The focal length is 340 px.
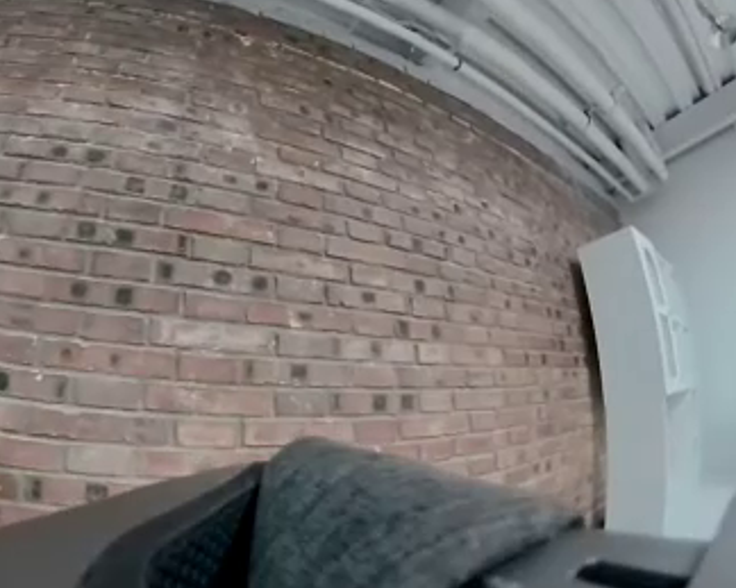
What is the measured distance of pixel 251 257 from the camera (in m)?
0.674

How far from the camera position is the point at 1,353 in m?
0.351

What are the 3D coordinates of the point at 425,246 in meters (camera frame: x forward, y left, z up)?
(0.993, -0.165, 0.134)

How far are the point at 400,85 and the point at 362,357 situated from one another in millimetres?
1054

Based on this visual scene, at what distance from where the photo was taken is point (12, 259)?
15.47 inches

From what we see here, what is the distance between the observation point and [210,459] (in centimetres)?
52.0

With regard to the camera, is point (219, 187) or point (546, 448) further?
point (546, 448)

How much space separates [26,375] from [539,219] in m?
1.783

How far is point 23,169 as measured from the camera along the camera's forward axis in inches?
17.00

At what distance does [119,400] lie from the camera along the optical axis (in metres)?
0.456

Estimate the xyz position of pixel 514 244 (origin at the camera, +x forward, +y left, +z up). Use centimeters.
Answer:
(129.3, -54.6, 18.2)

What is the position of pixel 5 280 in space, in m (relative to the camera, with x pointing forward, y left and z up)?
(0.379, 0.612, 0.027)

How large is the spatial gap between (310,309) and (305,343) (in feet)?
0.246

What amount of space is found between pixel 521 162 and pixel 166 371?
1699 millimetres

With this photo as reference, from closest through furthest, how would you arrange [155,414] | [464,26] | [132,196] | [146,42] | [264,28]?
[155,414] < [132,196] < [146,42] < [264,28] < [464,26]

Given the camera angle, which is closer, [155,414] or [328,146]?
[155,414]

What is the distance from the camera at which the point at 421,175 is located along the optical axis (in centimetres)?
109.0

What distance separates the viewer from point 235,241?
2.176ft

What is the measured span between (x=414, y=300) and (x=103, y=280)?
71.8 cm

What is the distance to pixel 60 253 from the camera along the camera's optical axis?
450 mm

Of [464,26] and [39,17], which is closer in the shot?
[39,17]

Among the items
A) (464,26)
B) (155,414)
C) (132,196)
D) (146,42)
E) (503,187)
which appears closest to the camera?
(155,414)

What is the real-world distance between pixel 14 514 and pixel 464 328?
109.5cm
